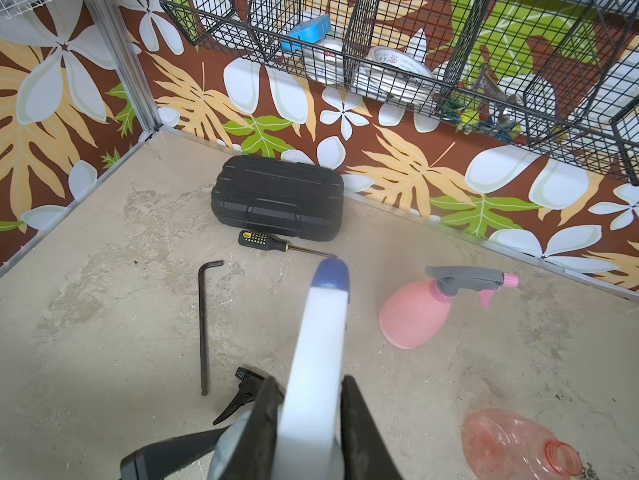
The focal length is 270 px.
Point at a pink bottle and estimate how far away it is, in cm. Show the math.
Pixel: (511, 447)
Opposite edges: (462, 444), (567, 444)
Apparent span = 567 - 462 = 105 px
Physical span: about 13.5 cm
Depth = focal length * physical span / apparent span = 270 * 13.5 / 105 = 34.7 cm
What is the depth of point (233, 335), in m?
0.436
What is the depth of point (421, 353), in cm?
44.6
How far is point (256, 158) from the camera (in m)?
0.549
